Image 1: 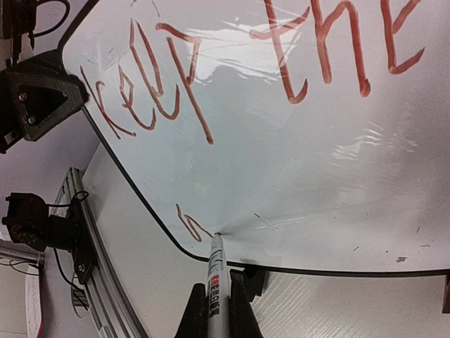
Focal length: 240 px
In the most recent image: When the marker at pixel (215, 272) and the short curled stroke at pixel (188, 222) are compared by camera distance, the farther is the short curled stroke.
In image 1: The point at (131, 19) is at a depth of 9 centimetres.
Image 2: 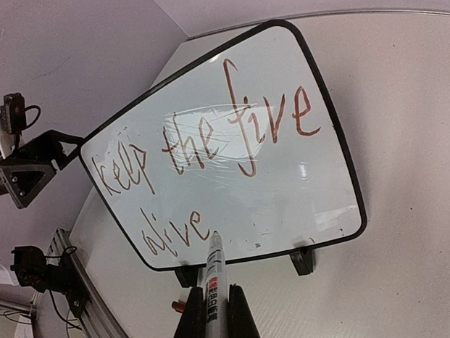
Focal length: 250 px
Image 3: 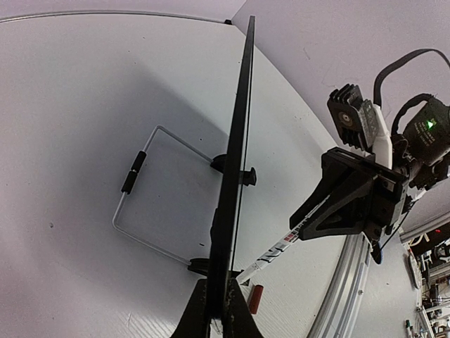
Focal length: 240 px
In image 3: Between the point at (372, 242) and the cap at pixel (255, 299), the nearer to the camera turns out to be the cap at pixel (255, 299).
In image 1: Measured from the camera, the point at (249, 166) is 12 centimetres away.
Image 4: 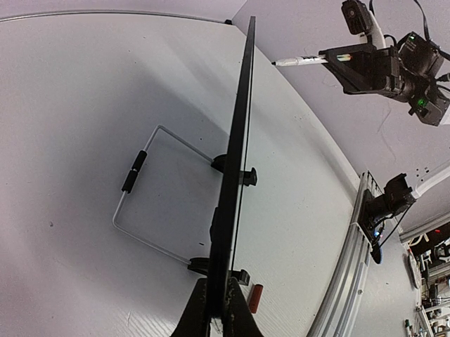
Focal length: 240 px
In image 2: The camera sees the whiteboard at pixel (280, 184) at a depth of 22 centimetres.
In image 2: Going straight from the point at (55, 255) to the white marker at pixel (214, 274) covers 71 centimetres.
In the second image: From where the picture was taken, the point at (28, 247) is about 41 centimetres away.
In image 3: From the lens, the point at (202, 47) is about 54 centimetres away.
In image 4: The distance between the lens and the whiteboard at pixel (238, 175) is 8 centimetres.
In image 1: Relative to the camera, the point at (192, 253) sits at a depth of 21 centimetres.
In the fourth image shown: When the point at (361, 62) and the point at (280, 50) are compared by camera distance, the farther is the point at (280, 50).
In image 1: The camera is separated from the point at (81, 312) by 35 centimetres.
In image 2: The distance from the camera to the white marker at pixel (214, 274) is 11 centimetres.
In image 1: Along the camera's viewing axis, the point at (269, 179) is 12 centimetres out.
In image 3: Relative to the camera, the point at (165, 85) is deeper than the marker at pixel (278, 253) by 19 centimetres.
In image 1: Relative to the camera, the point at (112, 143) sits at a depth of 16 centimetres.
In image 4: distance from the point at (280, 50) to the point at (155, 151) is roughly 66 centimetres
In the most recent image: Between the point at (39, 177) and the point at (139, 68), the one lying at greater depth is the point at (139, 68).
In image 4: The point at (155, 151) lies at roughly 31 centimetres from the camera.
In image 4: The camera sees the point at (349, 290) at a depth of 37 centimetres.
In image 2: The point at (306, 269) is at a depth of 23 centimetres.
